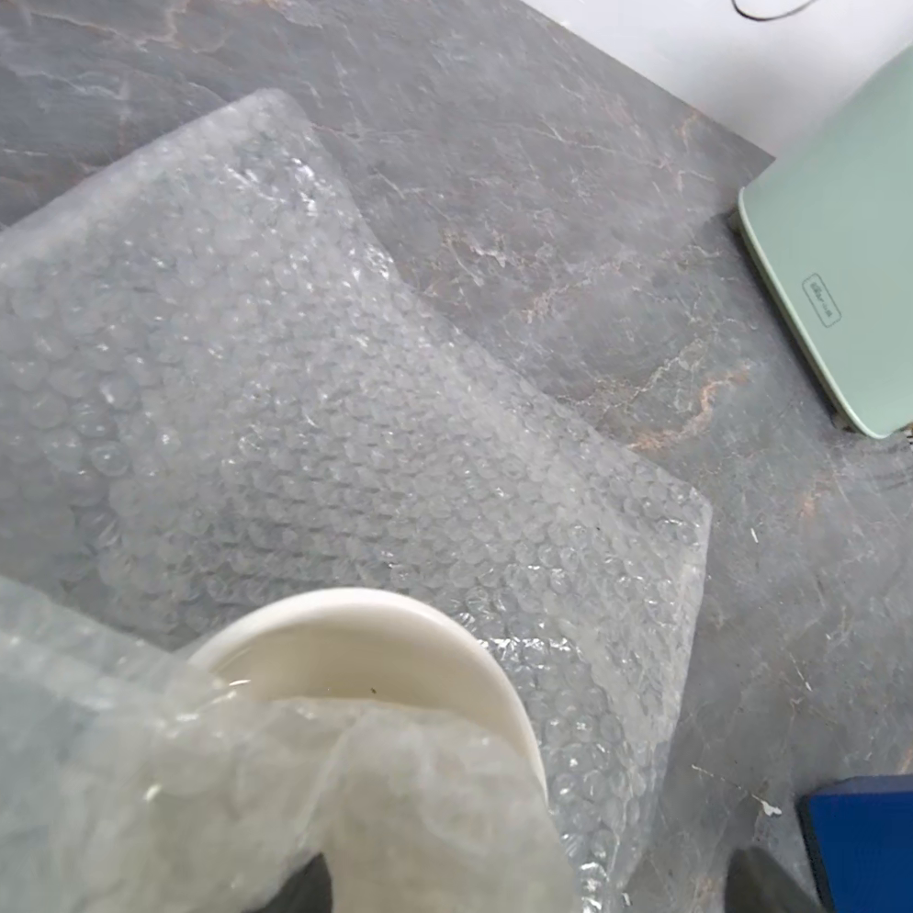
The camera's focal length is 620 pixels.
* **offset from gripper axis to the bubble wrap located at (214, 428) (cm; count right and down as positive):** (-10, -2)
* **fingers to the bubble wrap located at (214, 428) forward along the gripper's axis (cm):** 13
